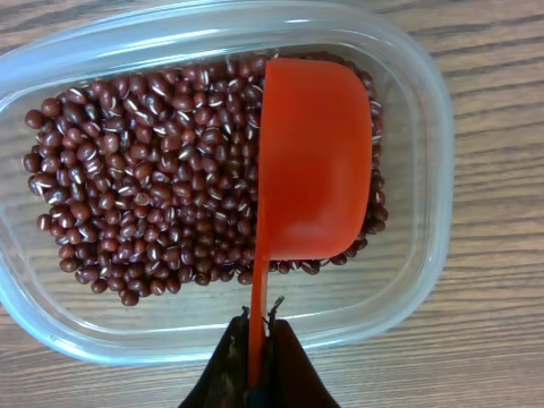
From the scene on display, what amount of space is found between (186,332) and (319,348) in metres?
0.085

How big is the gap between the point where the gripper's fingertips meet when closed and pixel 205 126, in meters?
0.084

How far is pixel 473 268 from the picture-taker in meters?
0.212

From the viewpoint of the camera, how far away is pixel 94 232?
14.9cm

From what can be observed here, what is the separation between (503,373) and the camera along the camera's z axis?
24.6cm

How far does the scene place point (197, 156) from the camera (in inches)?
5.75

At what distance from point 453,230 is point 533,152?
0.179 ft

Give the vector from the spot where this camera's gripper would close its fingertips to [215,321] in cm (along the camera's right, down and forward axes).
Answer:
(-3.4, 3.8, 13.3)

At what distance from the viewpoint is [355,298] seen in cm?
22.2

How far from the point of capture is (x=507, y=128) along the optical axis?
0.590 ft

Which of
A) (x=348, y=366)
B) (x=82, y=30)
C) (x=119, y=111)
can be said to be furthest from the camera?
(x=348, y=366)

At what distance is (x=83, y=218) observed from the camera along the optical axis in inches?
5.67

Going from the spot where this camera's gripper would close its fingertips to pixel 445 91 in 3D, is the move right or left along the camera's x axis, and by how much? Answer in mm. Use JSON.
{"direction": "right", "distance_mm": 81}

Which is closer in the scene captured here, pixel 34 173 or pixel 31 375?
pixel 34 173

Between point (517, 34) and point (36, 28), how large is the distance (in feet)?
0.704

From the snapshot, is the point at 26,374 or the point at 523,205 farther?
the point at 26,374

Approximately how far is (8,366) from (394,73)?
29.7 centimetres

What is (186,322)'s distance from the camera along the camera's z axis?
0.748 ft

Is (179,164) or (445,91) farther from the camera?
(445,91)

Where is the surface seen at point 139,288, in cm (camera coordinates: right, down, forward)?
(-5.7, 3.7, 15.9)

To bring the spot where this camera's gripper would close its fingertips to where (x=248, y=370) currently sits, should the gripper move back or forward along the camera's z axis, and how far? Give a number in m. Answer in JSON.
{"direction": "back", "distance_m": 0.028}

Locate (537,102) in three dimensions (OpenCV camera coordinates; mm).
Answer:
(127, -48, 175)

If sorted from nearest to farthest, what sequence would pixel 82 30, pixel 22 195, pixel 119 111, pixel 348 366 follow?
pixel 119 111
pixel 82 30
pixel 22 195
pixel 348 366

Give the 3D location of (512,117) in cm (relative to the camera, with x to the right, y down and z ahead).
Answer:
(11.7, -4.2, 17.8)

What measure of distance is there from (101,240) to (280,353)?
0.353ft

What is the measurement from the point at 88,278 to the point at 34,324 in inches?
1.01

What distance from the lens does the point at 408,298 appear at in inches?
8.39
